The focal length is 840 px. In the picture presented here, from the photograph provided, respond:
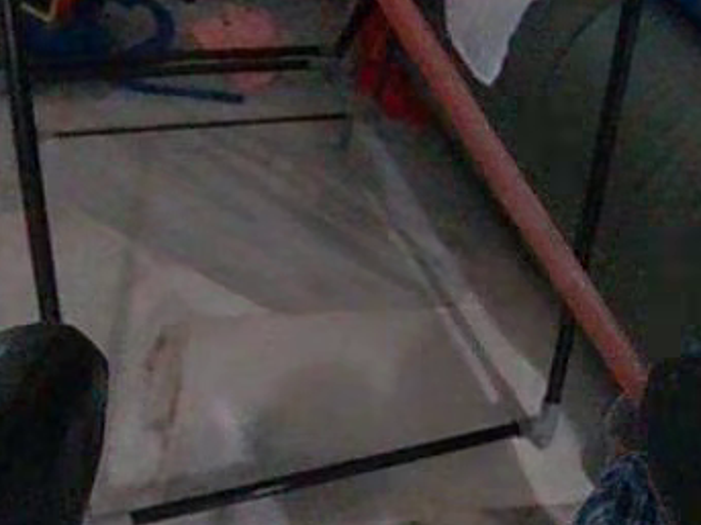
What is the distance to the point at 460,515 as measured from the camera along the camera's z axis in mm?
888

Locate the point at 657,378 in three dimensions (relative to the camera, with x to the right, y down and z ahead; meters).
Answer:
(0.036, 0.014, 0.098)

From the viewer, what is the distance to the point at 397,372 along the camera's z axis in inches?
39.37

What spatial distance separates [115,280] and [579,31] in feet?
1.98

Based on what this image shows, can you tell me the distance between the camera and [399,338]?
1.04 m

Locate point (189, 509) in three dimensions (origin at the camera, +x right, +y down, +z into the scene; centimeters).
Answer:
(-15.7, 24.0, 78.9)

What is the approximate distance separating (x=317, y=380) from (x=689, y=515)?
88.9 cm

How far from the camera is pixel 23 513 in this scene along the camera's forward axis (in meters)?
0.07

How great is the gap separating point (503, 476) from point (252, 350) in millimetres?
325

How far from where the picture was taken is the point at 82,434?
0.09m

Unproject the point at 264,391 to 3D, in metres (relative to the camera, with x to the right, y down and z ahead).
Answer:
(-0.098, 0.148, 0.942)

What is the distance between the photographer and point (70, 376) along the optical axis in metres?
0.09

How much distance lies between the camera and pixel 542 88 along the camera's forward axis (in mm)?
966

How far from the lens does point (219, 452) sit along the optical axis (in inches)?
34.52

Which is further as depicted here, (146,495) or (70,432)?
(146,495)

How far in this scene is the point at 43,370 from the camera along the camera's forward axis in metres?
0.08

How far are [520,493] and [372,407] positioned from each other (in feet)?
0.63

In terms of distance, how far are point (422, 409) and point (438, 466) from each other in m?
0.08

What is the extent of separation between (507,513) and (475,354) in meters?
0.22
